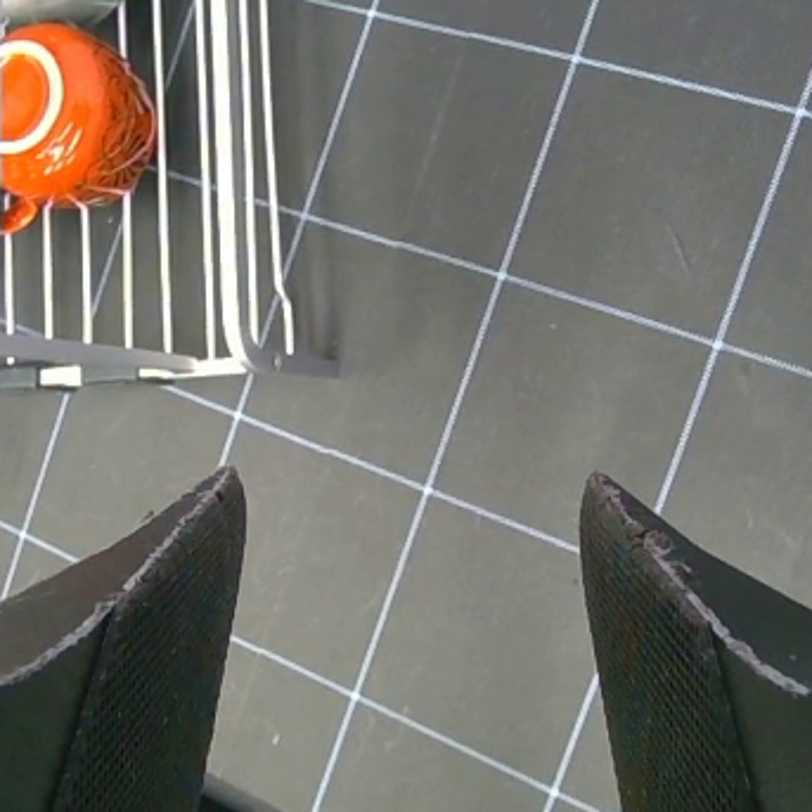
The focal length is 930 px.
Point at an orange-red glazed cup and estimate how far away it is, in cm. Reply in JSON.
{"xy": [74, 110], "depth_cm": 40.6}
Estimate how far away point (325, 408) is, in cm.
46.7
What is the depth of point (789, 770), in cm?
6.4
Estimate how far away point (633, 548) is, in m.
0.110
